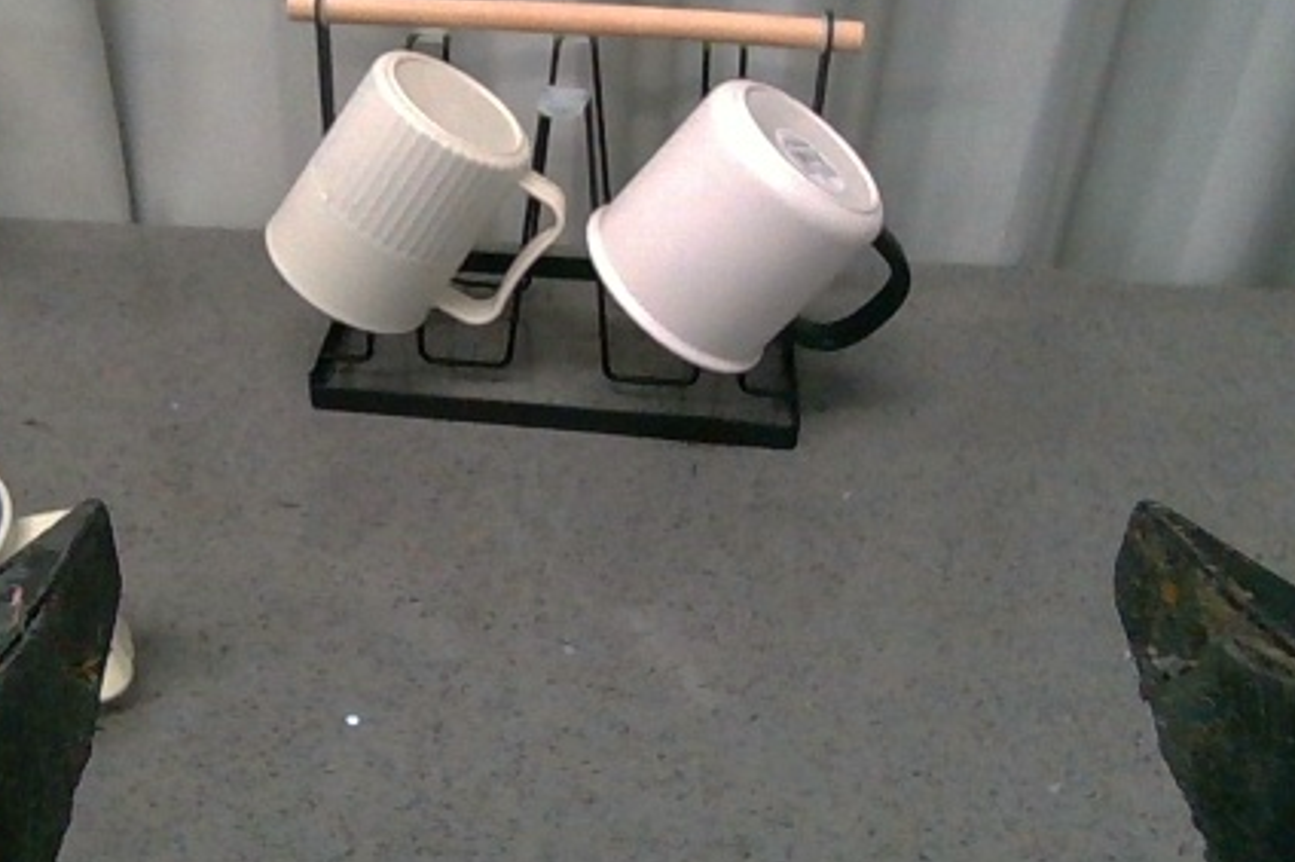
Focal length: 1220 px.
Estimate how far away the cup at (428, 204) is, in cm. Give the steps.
Actual span ≈ 11.3 cm
Opposite edges: (350, 322), (497, 101)
Span in the image = √((497 − 350)² + (322 − 101)²) = 265 px
Distance = focal length × actual span ÷ span in the image = 1220 × 11.3 ÷ 265 = 52.0 cm
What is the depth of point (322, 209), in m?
0.51
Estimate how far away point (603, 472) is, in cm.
52.9
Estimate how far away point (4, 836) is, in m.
0.08
